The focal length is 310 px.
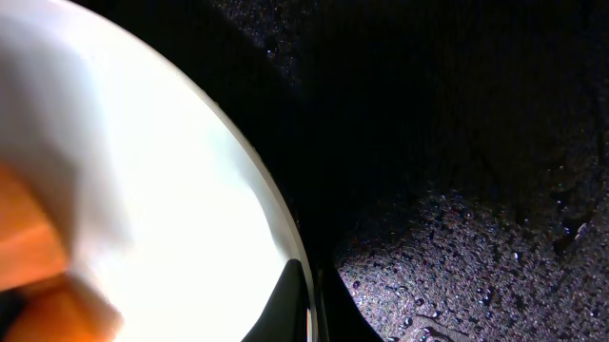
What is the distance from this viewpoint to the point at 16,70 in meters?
0.097

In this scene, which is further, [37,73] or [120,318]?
[120,318]

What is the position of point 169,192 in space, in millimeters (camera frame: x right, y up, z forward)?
(-42, -7, 99)

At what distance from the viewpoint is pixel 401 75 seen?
76 mm

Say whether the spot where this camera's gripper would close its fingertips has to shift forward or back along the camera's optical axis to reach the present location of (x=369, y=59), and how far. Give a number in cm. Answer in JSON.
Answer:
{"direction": "back", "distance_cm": 1.8}

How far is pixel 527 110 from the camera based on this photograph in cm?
7.2

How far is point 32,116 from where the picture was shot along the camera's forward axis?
0.101 meters

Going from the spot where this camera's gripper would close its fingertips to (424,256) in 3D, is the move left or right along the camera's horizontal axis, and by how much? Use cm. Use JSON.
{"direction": "right", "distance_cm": 3.6}

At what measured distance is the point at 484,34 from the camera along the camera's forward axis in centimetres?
7.0

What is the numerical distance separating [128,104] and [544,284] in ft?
0.424

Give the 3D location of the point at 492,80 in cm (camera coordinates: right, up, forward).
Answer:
(4.5, 2.1, 7.2)

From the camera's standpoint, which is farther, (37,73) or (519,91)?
(37,73)

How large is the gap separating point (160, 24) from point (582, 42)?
10.2 centimetres

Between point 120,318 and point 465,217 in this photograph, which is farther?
point 120,318

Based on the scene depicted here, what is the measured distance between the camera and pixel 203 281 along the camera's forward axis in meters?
0.108

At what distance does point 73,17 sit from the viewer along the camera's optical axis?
87 millimetres

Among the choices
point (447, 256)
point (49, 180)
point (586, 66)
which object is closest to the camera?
point (586, 66)

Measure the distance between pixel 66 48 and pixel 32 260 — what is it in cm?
7.8

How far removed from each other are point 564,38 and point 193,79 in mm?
90

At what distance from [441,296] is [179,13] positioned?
0.111 meters

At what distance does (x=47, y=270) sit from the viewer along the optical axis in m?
0.115

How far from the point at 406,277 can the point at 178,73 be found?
0.292 ft

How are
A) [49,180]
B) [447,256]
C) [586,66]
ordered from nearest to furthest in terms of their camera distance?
1. [586,66]
2. [447,256]
3. [49,180]

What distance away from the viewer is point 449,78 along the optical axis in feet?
0.242

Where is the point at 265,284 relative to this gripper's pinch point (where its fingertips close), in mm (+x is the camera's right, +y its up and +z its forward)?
(-12, -4, 8)

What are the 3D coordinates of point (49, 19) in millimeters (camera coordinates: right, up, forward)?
(-73, 43, 88)

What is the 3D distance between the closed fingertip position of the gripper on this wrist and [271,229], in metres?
0.019
